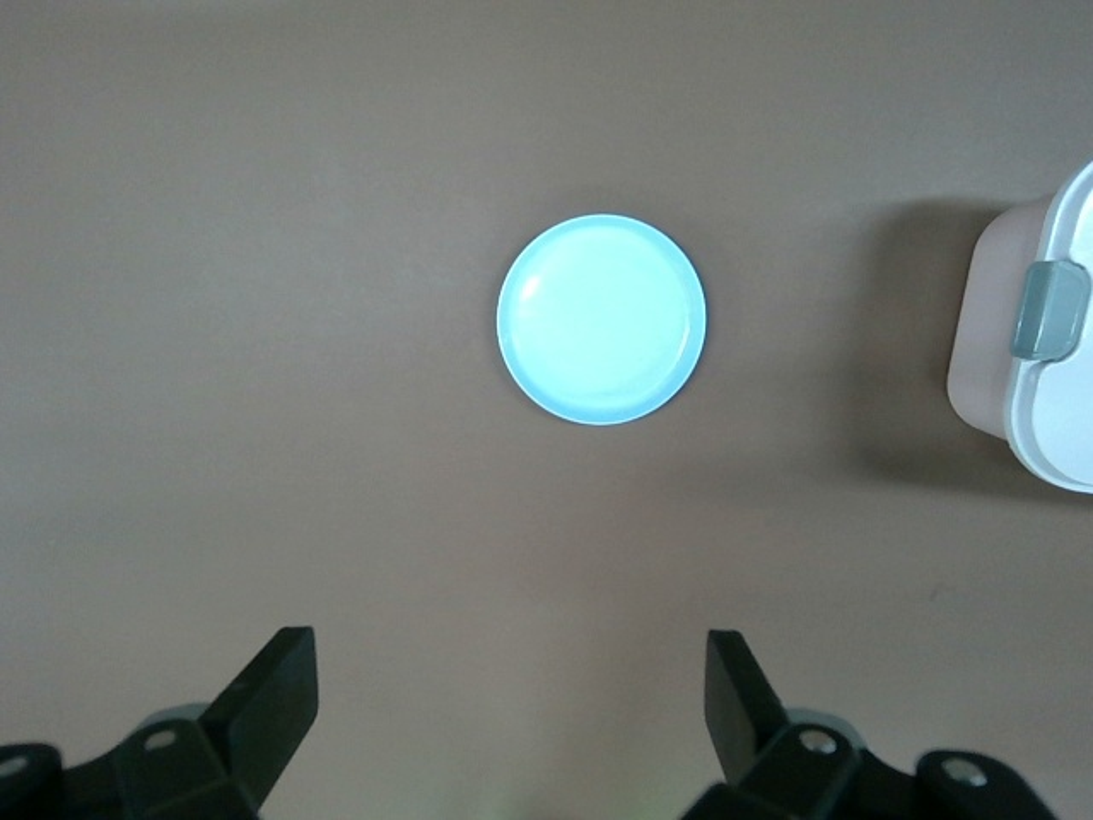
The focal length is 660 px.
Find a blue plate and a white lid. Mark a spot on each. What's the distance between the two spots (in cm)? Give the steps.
Blue plate: at (602, 306), depth ≈ 60.1 cm
White lid: at (1049, 419), depth ≈ 44.8 cm
Offset across the image ≈ 31.2 cm
Depth offset = 60.1 − 44.8 = 15.3 cm
Straight-line distance = √(offset across the image² + depth offset²) = √(31.2² + 15.3²) = 34.7 cm
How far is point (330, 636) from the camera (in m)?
0.675
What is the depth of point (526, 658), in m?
0.666
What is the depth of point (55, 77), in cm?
60.2
